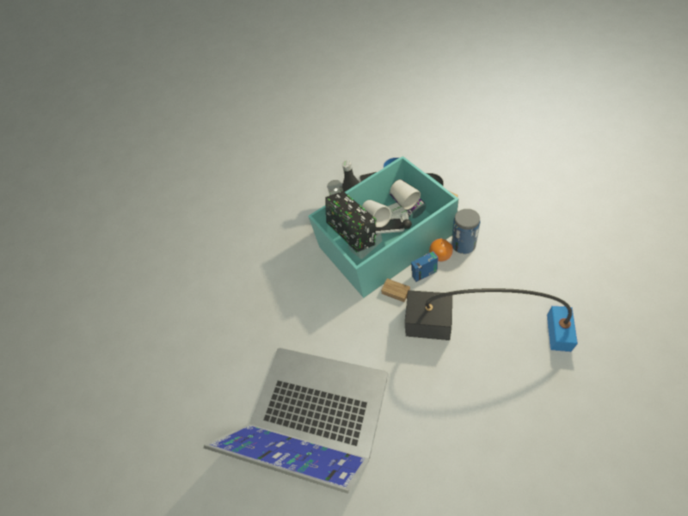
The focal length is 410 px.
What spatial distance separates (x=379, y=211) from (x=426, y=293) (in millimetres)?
316

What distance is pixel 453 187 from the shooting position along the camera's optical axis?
4.792 feet

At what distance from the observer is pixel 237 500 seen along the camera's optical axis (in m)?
1.006

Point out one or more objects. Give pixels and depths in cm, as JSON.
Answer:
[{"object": "box", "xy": [350, 221], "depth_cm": 113.8}, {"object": "laptop", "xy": [311, 420], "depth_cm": 107.3}, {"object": "cup", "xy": [380, 214], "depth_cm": 129.3}]

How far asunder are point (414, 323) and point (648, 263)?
71.7cm

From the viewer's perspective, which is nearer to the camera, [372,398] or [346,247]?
[372,398]

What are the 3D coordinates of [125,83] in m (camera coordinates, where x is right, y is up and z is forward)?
(-1.212, 0.968, 2.261)

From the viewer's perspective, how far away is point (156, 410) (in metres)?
1.170

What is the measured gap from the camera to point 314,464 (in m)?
0.898

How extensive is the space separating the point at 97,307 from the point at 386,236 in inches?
40.59

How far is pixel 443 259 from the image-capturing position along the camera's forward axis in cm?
125.8

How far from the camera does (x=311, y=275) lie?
1.345 m

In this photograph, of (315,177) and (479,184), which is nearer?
(479,184)

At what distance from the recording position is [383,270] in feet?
4.009

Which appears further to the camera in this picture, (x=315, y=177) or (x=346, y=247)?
(x=315, y=177)

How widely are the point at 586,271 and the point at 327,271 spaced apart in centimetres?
78.2

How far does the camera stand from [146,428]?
1.145 metres

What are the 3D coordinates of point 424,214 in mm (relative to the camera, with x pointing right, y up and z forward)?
(278, 150, 1408)
